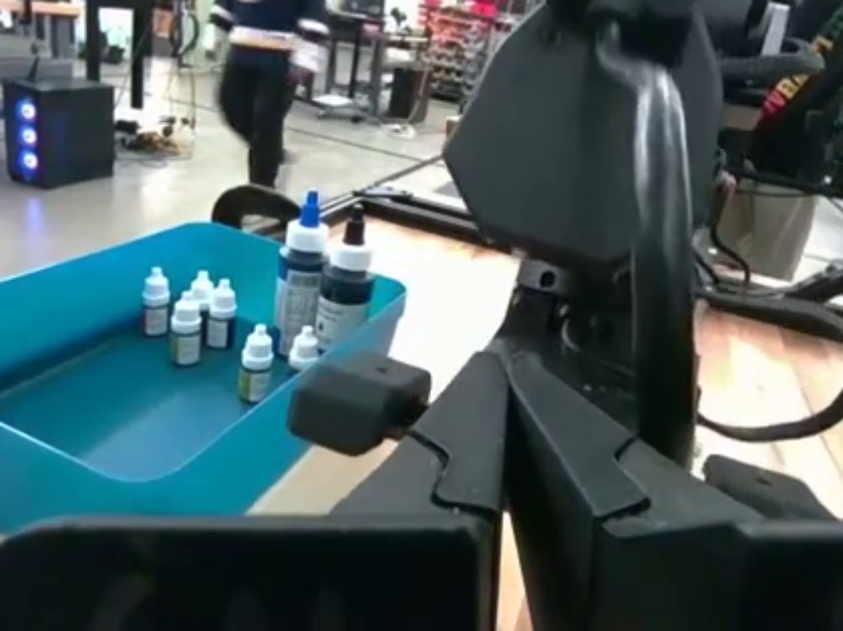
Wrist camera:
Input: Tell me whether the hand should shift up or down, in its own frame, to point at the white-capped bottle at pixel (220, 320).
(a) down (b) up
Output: a
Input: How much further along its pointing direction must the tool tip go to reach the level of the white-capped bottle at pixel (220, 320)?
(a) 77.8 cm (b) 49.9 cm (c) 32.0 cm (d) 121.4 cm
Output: c
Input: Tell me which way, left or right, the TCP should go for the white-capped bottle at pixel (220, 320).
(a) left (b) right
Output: a
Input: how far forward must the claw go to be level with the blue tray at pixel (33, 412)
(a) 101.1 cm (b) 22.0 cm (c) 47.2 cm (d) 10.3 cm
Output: b
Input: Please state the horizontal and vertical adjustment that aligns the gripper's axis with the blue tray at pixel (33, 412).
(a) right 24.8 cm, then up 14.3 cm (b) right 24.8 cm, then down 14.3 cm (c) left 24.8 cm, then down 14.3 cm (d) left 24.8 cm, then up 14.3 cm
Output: c
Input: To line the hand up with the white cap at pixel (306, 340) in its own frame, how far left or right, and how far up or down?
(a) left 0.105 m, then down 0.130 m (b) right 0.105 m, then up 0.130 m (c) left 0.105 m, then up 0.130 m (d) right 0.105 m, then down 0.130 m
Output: a
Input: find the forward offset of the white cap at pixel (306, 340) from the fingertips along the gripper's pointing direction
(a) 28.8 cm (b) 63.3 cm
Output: a
